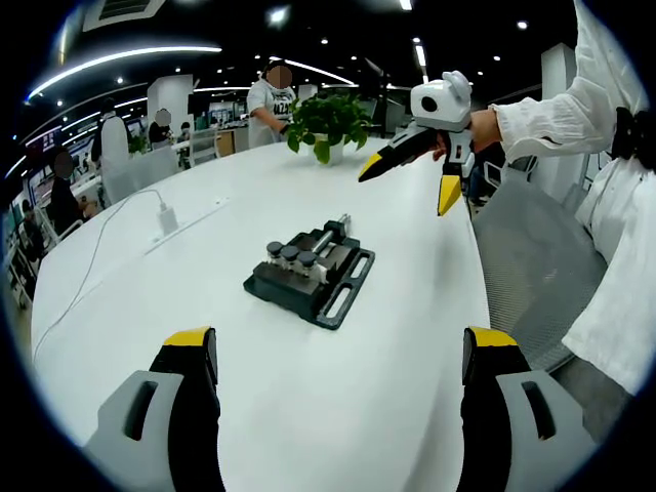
Please tell me the depth of the vise at pixel [326, 287] as seen from the camera. Tell me briefly.
Answer:
Around 24.4 centimetres.
Now determine: the spot at [410, 280] or the spot at [482, 158], which is farther from the camera? Tell me briefly.
Answer:
Looks like the spot at [482, 158].
Could you check if the spot at [418, 212] is closer to the camera than 96 centimetres? Return a boolean.
Answer:
true
Is the spot at [469, 126] less than 51 centimetres out from the lens? Return a boolean.
Answer:
true
